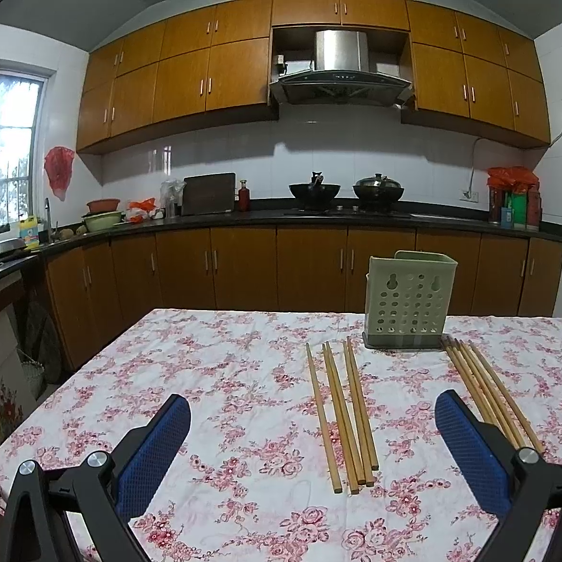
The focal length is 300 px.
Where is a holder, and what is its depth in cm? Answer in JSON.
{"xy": [406, 298], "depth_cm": 42.2}
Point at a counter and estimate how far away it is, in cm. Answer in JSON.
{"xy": [228, 525], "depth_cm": 17.6}
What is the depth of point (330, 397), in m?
0.340
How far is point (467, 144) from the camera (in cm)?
177.5
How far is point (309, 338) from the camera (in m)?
0.485
